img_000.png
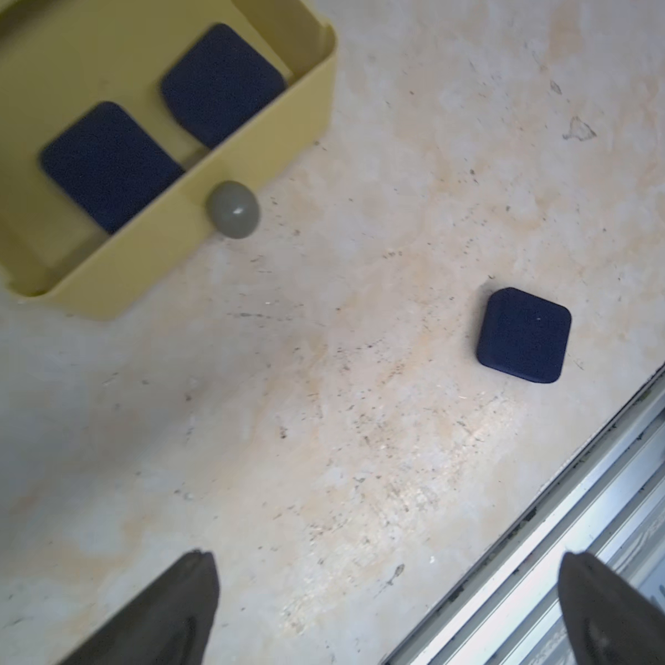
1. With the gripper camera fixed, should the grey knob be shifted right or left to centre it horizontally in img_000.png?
right
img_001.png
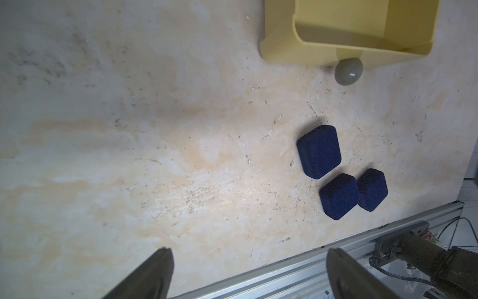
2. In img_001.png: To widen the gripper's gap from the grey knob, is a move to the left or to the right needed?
left
